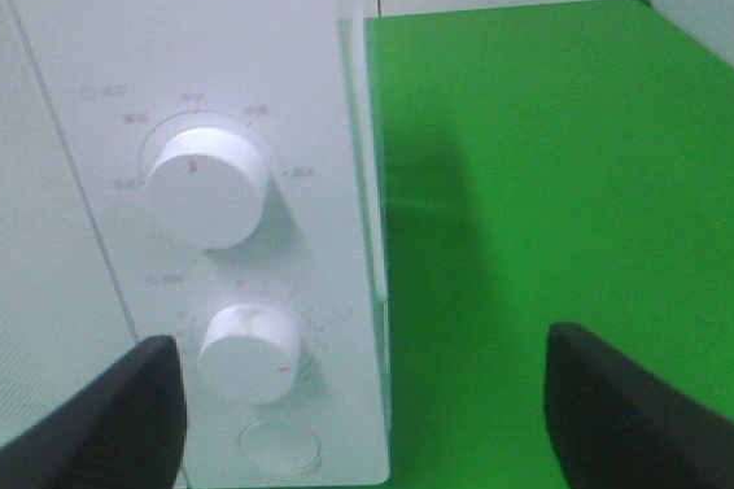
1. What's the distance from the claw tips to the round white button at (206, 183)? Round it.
0.10m
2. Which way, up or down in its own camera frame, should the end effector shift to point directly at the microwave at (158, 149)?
up
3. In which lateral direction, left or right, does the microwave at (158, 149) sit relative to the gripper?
left
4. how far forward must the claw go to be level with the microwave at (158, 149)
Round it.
0.10m
